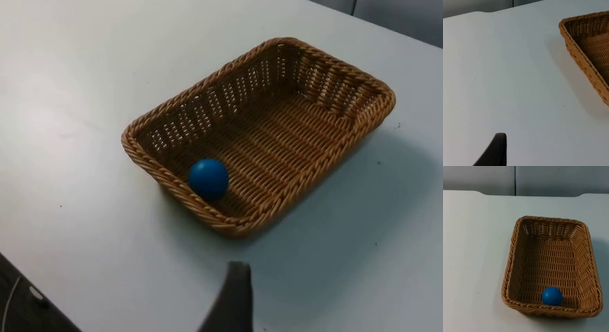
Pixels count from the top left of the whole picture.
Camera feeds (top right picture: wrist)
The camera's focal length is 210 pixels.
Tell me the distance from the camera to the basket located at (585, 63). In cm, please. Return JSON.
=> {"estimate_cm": 49.4}
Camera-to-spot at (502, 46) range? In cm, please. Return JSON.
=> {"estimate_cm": 61.7}
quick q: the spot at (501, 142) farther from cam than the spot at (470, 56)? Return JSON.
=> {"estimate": false}
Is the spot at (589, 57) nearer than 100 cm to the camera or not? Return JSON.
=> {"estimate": true}
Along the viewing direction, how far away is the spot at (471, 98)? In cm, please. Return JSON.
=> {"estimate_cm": 49.1}
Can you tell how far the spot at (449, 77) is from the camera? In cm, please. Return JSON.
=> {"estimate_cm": 53.4}
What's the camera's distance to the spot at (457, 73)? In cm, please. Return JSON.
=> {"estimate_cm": 54.4}
